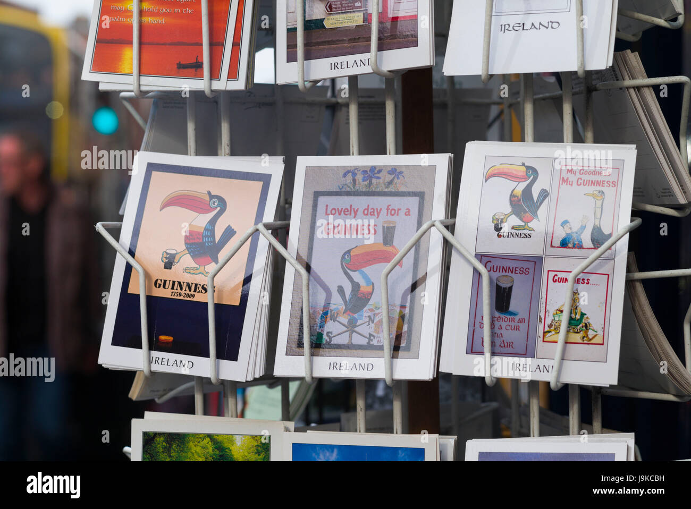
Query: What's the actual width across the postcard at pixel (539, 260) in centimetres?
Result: 11.1 centimeters
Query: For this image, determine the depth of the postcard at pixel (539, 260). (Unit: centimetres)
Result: 59.1 centimeters
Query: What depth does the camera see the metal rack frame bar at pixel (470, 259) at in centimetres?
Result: 58.4 centimeters
